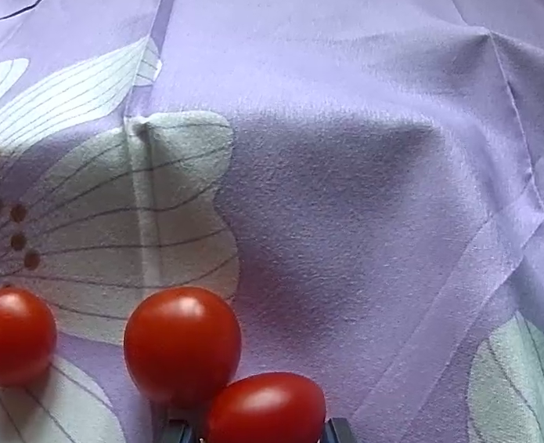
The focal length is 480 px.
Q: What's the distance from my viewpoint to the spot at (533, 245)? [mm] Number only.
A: 143
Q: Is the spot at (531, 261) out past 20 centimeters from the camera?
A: No
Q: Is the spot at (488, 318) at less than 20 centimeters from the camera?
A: Yes
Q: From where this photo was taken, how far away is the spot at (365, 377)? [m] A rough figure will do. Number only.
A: 0.12
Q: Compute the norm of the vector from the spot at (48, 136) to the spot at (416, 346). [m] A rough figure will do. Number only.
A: 0.13
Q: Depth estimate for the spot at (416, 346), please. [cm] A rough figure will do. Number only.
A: 12
